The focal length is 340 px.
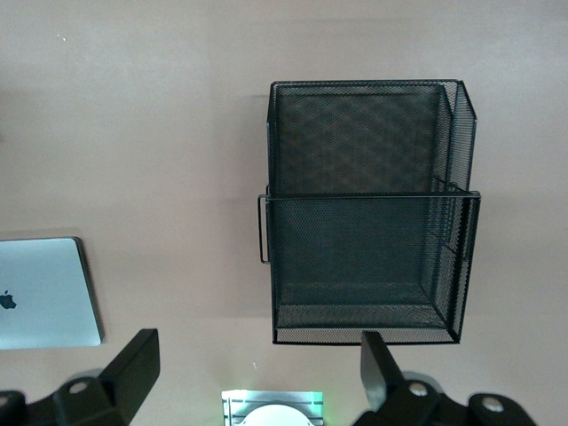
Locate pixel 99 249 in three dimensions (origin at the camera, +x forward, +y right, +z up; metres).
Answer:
(0.589, -0.322, -0.061)

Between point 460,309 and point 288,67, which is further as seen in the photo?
point 288,67

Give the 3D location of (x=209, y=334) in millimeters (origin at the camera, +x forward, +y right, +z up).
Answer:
(630, -142, -220)

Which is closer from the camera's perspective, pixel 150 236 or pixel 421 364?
pixel 150 236

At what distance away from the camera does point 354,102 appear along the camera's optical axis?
1.661ft

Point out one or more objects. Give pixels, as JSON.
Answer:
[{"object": "mesh basket", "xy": [369, 214]}]

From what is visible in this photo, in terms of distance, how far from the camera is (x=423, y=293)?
0.561 m

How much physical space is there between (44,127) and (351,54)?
0.483m

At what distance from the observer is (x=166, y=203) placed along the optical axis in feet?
1.845

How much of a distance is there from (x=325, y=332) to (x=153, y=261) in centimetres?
31.9

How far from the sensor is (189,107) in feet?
1.703

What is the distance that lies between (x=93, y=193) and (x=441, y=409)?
1.948 ft

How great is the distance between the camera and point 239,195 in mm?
555

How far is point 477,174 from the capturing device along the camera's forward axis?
0.534m

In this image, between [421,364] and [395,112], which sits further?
[421,364]

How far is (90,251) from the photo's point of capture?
591mm

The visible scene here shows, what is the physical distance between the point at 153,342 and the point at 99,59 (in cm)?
50.7

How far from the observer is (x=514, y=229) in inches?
21.91
